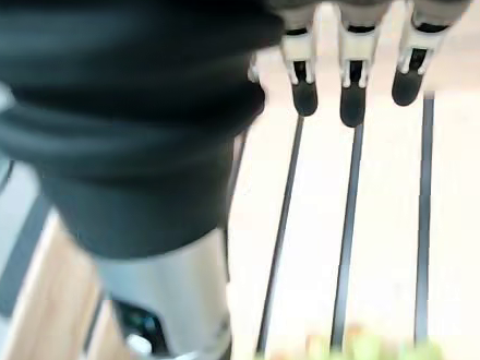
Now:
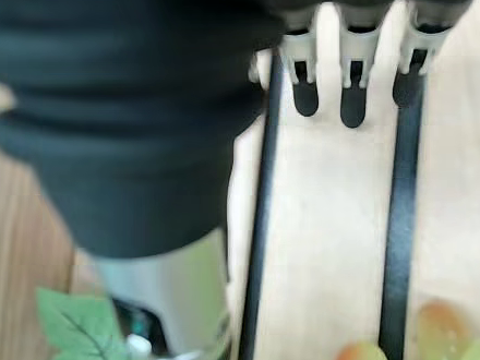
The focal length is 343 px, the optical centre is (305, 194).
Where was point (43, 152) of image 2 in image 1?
on the gripper
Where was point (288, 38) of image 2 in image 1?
on the gripper
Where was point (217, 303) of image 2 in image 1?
on the gripper
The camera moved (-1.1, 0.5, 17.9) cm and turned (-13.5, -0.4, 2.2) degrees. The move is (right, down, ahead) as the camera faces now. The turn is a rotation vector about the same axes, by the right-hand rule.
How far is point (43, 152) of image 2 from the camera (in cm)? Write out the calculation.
Same point in image 1: it moves with the camera, so can't triangulate
Depth by eye ≈ 5.3 cm
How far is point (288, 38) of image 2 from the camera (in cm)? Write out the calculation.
Same point in image 1: it moves with the camera, so can't triangulate
Depth by eye ≈ 11.7 cm
